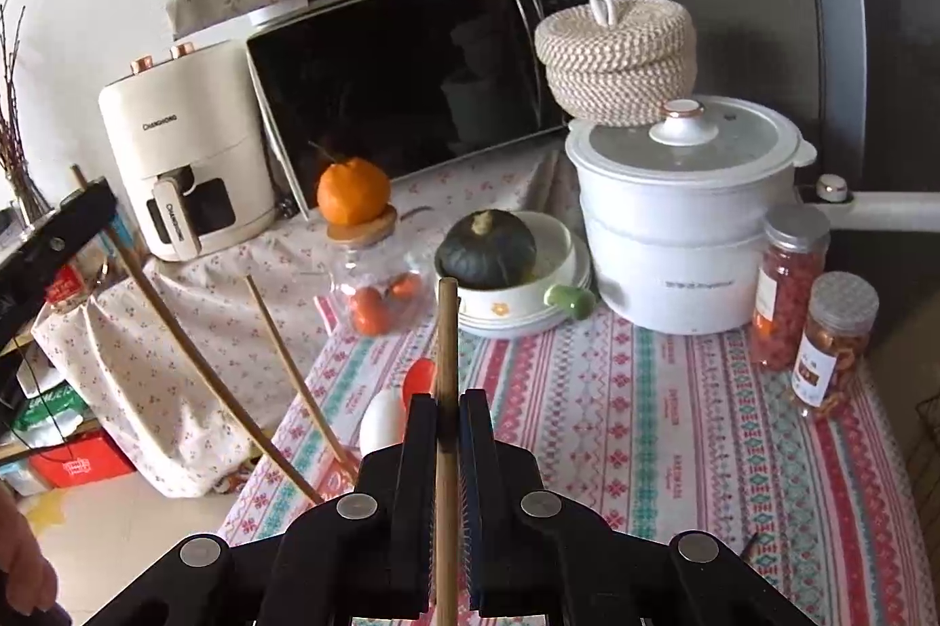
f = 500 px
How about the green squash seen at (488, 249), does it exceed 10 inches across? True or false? false
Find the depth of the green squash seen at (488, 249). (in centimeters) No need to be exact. 51 centimeters from the camera.
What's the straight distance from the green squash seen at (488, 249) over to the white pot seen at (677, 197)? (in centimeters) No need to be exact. It's about 20 centimeters.
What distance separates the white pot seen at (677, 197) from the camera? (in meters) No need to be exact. It's 0.37 meters away.
